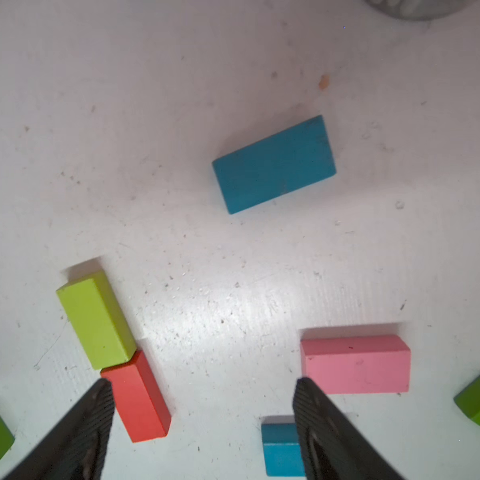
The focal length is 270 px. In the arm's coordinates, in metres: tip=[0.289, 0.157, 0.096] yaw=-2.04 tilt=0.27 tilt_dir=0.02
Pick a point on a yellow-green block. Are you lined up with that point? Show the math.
Yellow-green block: pixel (87, 297)
Where the gripper would land: (226, 289)
Error right in the image ≈ -0.090 m
Error up in the image ≈ -0.004 m
Image right, in the arm's axes = (cos(yaw), sin(yaw)) = (cos(-2.04), sin(-2.04)) = (-0.452, -0.892)
Image up, in the arm's axes = (-sin(yaw), cos(yaw)) = (0.892, -0.452)
Move = error right * image right + error up * image up = -0.090 * (-0.452, -0.892) + (-0.004) * (0.892, -0.452) = (0.037, 0.082) m
Target = tip + move = (0.289, 0.157) + (0.037, 0.082) = (0.326, 0.239) m
Length of the move = sqrt(0.037^2 + 0.082^2) = 0.090 m
Lined up (within 0.02 m)? 0.090 >= 0.02, so no
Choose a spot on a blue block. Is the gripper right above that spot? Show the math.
Blue block: pixel (287, 161)
Where the gripper would land: (226, 289)
Error right in the image ≈ 0.031 m
Error up in the image ≈ 0.078 m
Image right, in the arm's axes = (cos(yaw), sin(yaw)) = (cos(-2.04), sin(-2.04)) = (-0.452, -0.892)
Image up, in the arm's axes = (-sin(yaw), cos(yaw)) = (0.892, -0.452)
Move = error right * image right + error up * image up = 0.031 * (-0.452, -0.892) + 0.078 * (0.892, -0.452) = (0.056, -0.063) m
Target = tip + move = (0.289, 0.157) + (0.056, -0.063) = (0.345, 0.094) m
Length of the move = sqrt(0.056^2 + (-0.063)^2) = 0.084 m
Lined up (within 0.02 m)? 0.084 >= 0.02, so no
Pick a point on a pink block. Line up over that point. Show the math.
Pink block: pixel (357, 364)
Where the gripper would land: (226, 289)
Error right in the image ≈ 0.082 m
Error up in the image ≈ -0.034 m
Image right, in the arm's axes = (cos(yaw), sin(yaw)) = (cos(-2.04), sin(-2.04)) = (-0.452, -0.892)
Image up, in the arm's axes = (-sin(yaw), cos(yaw)) = (0.892, -0.452)
Move = error right * image right + error up * image up = 0.082 * (-0.452, -0.892) + (-0.034) * (0.892, -0.452) = (-0.067, -0.058) m
Target = tip + move = (0.289, 0.157) + (-0.067, -0.058) = (0.222, 0.099) m
Length of the move = sqrt((-0.067)^2 + (-0.058)^2) = 0.089 m
Lined up before the move (within 0.02 m)? 0.089 >= 0.02, so no
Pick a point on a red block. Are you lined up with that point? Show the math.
Red block: pixel (141, 405)
Where the gripper would land: (226, 289)
Error right in the image ≈ -0.059 m
Error up in the image ≈ -0.083 m
Image right, in the arm's axes = (cos(yaw), sin(yaw)) = (cos(-2.04), sin(-2.04)) = (-0.452, -0.892)
Image up, in the arm's axes = (-sin(yaw), cos(yaw)) = (0.892, -0.452)
Move = error right * image right + error up * image up = -0.059 * (-0.452, -0.892) + (-0.083) * (0.892, -0.452) = (-0.047, 0.090) m
Target = tip + move = (0.289, 0.157) + (-0.047, 0.090) = (0.242, 0.247) m
Length of the move = sqrt((-0.047)^2 + 0.090^2) = 0.102 m
Lined up (within 0.02 m)? 0.102 >= 0.02, so no
